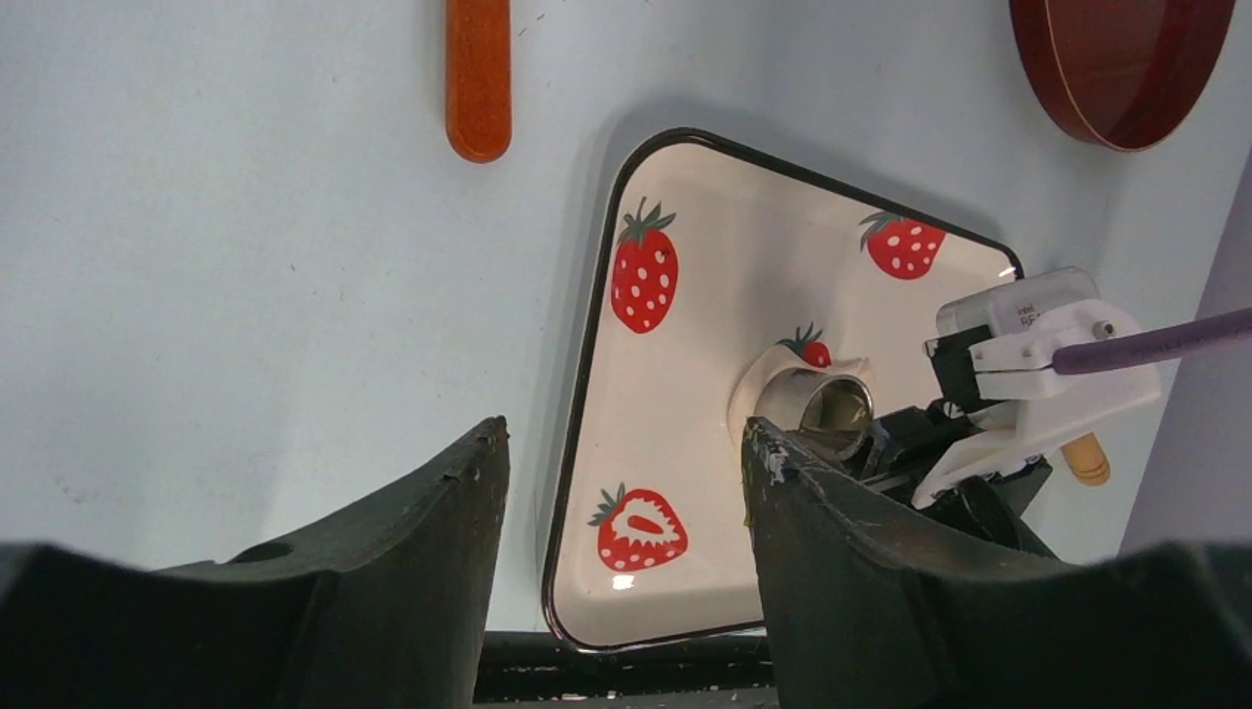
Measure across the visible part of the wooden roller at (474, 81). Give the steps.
Actual size ≈ 2.4 cm
Edges: (446, 81), (510, 81)
Size in pixels = 510 - 446 = 64 px
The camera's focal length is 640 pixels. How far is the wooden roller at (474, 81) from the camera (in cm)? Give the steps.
Depth = focal length · actual size / size in pixels = 640 · 2.4 / 64 = 24.0 cm
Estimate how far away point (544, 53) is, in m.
0.274
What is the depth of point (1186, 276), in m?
0.633
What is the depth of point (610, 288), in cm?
29.9
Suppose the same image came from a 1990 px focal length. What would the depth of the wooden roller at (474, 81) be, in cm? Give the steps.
Depth = focal length · actual size / size in pixels = 1990 · 2.4 / 64 = 74.6 cm
